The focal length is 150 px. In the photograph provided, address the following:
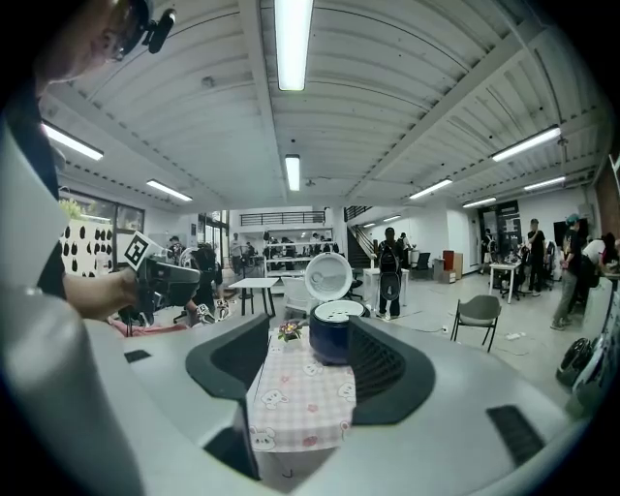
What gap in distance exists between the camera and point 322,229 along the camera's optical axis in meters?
4.028

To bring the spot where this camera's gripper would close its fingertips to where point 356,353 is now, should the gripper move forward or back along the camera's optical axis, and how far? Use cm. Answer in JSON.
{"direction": "back", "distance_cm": 3.0}

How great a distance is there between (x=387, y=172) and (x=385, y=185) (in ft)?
2.062

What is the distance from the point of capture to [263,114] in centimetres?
115.9

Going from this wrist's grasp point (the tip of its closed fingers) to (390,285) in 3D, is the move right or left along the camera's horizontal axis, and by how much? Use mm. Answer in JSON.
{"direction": "right", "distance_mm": 1364}

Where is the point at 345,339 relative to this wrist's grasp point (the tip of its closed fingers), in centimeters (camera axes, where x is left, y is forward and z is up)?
(-14.3, 39.0, -30.5)

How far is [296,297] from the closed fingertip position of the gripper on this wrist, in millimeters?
2129

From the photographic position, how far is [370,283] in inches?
113.98

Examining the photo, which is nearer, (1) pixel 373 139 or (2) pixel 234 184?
(1) pixel 373 139

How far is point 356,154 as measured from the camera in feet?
7.504

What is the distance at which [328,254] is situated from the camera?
78.7 cm

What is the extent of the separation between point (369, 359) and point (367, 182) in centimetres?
358.8

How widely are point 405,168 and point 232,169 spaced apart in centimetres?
349.8

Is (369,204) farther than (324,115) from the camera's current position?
Yes

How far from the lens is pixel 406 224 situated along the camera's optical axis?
4.525 m

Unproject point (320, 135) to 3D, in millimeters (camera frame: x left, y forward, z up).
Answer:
(-152, 1824, 1612)

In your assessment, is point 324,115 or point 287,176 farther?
point 287,176

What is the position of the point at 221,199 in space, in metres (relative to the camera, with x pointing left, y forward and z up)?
(2.587, 3.805, 1.380)

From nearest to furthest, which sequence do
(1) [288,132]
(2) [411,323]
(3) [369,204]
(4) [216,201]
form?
(1) [288,132] < (2) [411,323] < (4) [216,201] < (3) [369,204]

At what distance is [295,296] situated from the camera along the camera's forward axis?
2.107 meters

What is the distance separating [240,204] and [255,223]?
72.0 centimetres

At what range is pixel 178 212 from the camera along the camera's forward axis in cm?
367.5

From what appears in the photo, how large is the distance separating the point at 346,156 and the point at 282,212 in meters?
2.605

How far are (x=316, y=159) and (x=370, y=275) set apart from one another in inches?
97.60

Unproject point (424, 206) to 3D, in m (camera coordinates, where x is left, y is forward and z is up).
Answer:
(-3.717, 3.930, 1.270)

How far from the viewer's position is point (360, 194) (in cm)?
404.2

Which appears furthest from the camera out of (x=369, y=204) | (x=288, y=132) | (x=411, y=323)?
(x=369, y=204)
